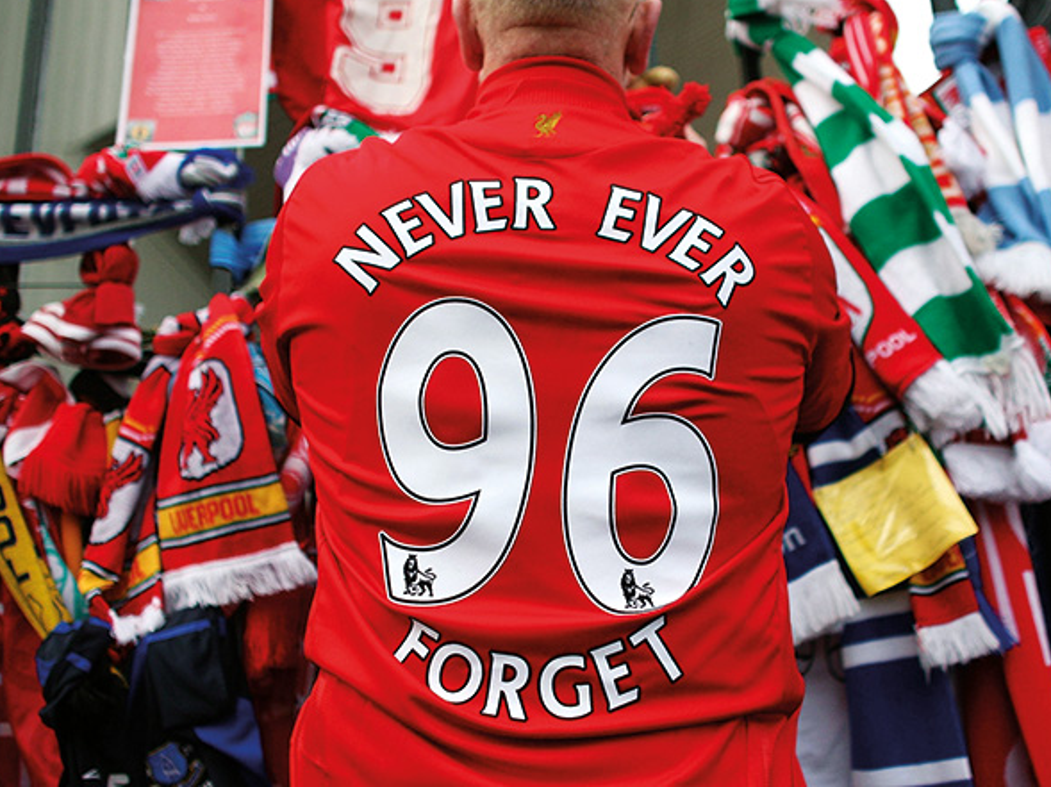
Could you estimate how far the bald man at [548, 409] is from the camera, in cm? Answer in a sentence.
The distance between the lens and the bald man at [548, 409] is 125 centimetres.

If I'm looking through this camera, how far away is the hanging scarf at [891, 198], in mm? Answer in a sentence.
Relative to the camera, the hanging scarf at [891, 198] sits at a depth of 1754 millimetres.

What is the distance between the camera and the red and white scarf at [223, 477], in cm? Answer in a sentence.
In this image, the depth of the red and white scarf at [223, 477] is roughly 175 centimetres.

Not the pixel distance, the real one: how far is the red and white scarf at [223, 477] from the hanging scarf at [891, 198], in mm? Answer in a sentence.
The hanging scarf at [891, 198] lies at a distance from the red and white scarf at [223, 477] of about 803 millimetres.

